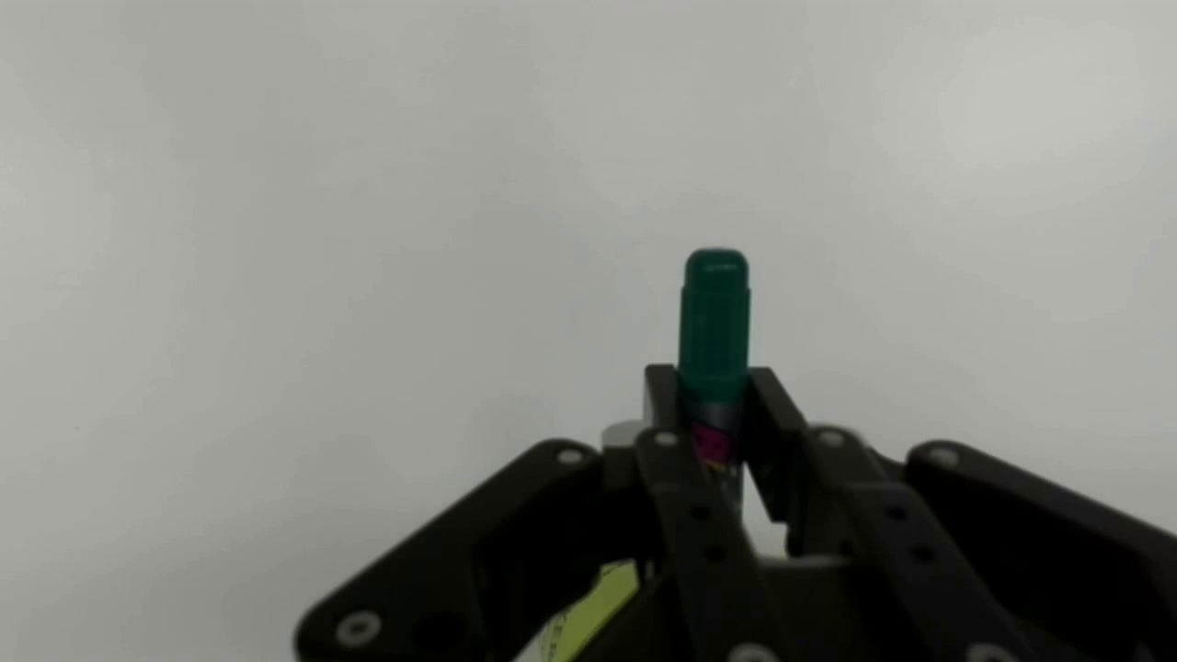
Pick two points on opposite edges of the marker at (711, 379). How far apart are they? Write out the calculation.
Real span ≈ 1.6 cm
Endpoints: (680, 378), (747, 381)
Apparent span = √((747 - 680)² + (381 - 378)²) = 67 px
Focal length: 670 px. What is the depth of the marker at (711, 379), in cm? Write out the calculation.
Depth = focal length × real span / apparent span = 670 × 1.6 / 67 = 16.0 cm
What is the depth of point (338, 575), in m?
0.287
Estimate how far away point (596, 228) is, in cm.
29.8
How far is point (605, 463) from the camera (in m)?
0.128
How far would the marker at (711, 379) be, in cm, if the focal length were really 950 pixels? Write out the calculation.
Depth = focal length × real span / apparent span = 950 × 1.6 / 67 = 22.7 cm
